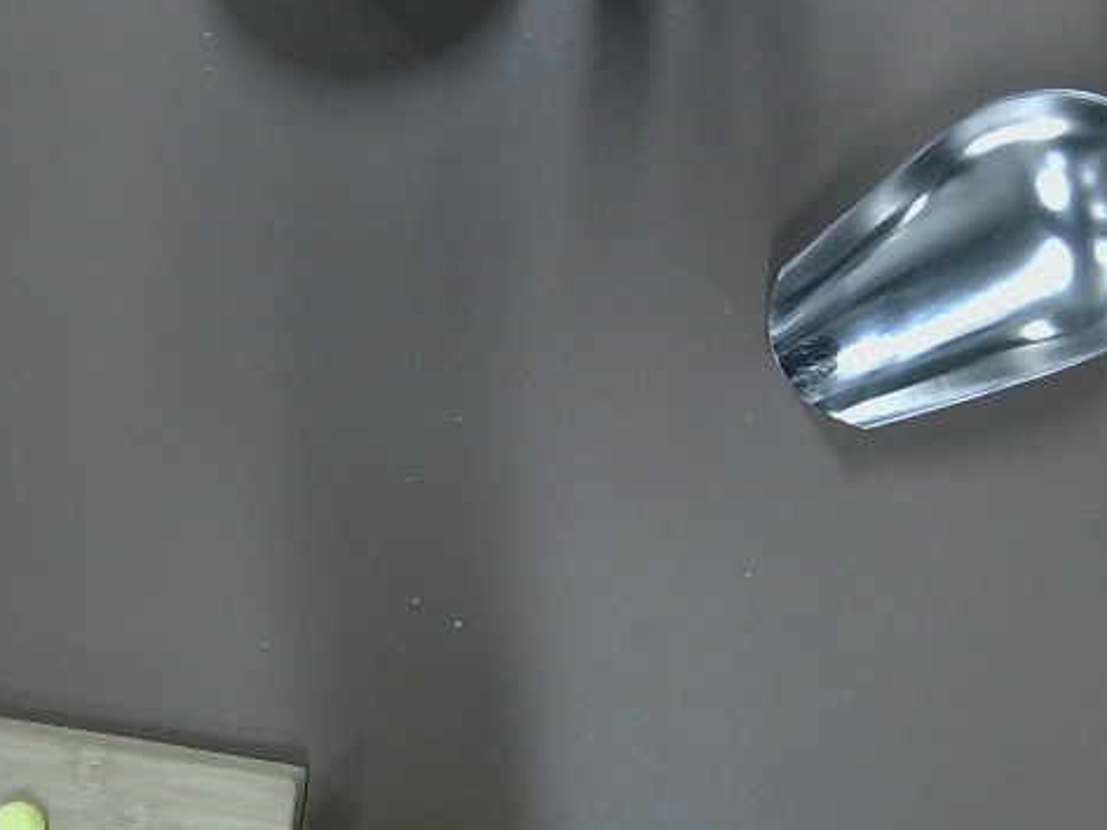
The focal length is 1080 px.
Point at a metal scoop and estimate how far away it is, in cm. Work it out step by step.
Pixel: (1023, 242)
Edges: (994, 104), (1080, 362)
Size in the image = √((1080 − 994)² + (362 − 104)²) = 272 px
Actual size ≈ 9.9 cm
Depth = focal length × actual size ÷ size in the image = 1080 × 9.9 ÷ 272 = 39.3 cm
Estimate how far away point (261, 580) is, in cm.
44.7
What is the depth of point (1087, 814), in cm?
42.6
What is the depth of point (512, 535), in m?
0.440
